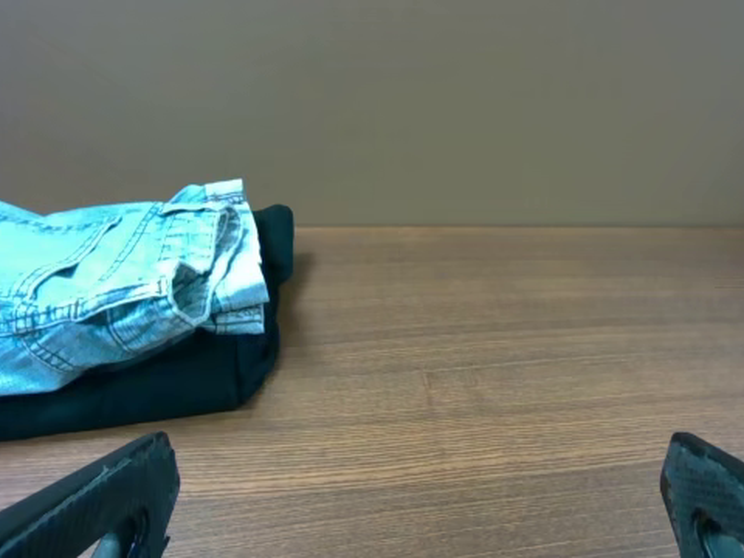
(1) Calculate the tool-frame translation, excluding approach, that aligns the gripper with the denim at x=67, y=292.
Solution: The sideways and vertical offset from the gripper's axis to the denim at x=67, y=292 is 22.4 cm left and 7.2 cm down.
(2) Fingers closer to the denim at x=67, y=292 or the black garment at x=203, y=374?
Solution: Closer one's the black garment.
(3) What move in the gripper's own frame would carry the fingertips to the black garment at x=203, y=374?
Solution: It's 14.0 cm left, 12.3 cm down and 19.1 cm forward in the gripper's frame.
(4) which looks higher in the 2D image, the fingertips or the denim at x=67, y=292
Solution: The denim at x=67, y=292 is higher in the 2D image.
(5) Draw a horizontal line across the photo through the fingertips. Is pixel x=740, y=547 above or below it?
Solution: In the photo, pixel x=740, y=547 is below the fingertips.
